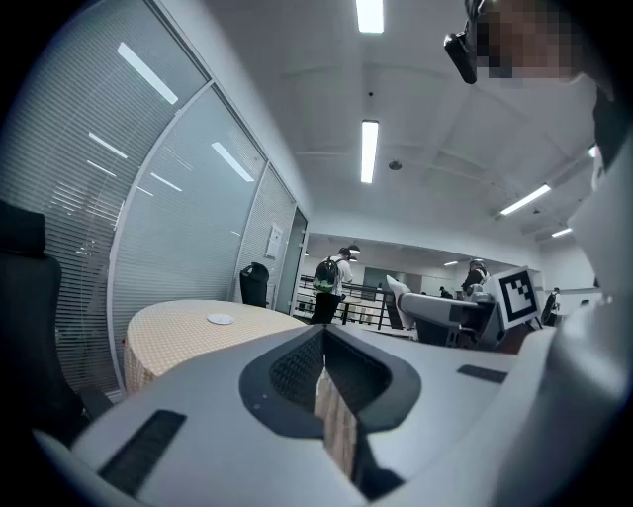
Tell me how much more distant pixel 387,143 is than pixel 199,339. 1.80 m farther.
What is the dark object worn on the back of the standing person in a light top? A backpack
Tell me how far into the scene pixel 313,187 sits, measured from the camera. It's about 3.41 m away.
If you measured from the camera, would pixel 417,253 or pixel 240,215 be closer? Pixel 240,215 is closest.
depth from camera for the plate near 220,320 Looks like 0.69 m.
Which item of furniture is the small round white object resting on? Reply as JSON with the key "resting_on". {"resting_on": "table"}
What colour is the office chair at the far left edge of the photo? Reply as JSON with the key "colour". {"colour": "black"}
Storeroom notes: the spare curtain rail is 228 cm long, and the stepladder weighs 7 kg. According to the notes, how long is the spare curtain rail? 228 cm
